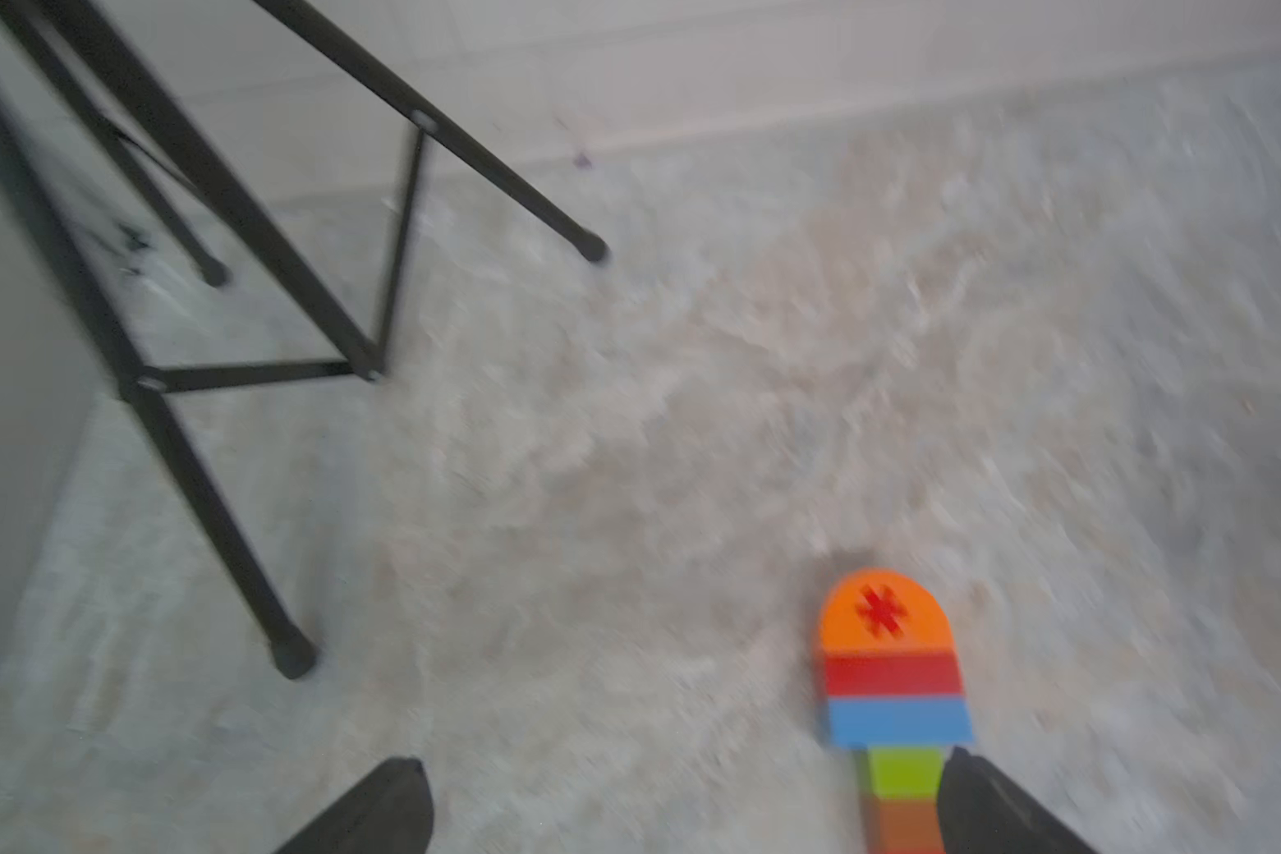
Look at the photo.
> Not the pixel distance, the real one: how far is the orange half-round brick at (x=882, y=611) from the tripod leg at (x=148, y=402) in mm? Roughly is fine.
337
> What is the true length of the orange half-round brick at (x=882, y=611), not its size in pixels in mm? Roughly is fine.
59
